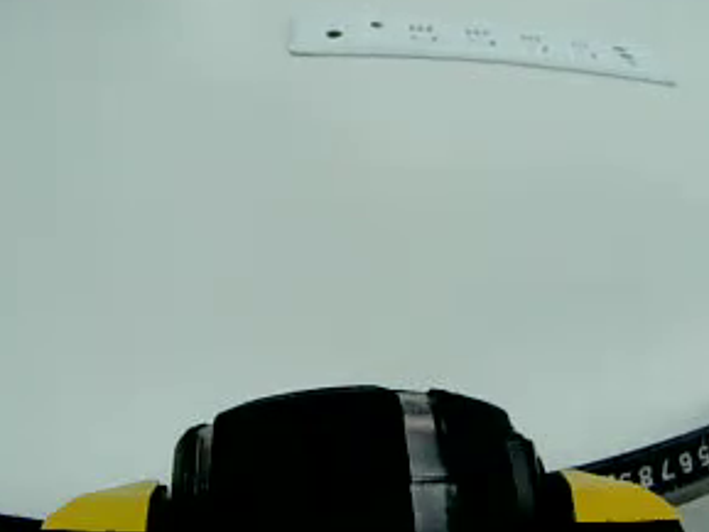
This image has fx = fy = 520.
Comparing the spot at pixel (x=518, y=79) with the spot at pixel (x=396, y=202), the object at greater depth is the spot at pixel (x=518, y=79).
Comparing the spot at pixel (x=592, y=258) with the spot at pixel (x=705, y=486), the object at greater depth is the spot at pixel (x=592, y=258).
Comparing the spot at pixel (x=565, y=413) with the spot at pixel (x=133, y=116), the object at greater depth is the spot at pixel (x=133, y=116).
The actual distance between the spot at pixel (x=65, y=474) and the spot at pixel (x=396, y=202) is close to 17.7 centimetres.
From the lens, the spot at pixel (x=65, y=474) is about 14.9 centimetres away.
